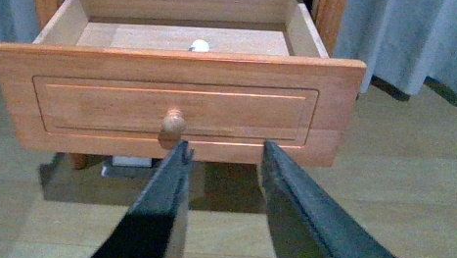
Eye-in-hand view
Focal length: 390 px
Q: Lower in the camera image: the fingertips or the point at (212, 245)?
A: the point at (212, 245)
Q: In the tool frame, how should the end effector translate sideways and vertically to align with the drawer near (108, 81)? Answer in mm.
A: 89 to the left, 137 down
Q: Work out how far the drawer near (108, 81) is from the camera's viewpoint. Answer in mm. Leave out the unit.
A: 398
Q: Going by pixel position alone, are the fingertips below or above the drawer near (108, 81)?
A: below
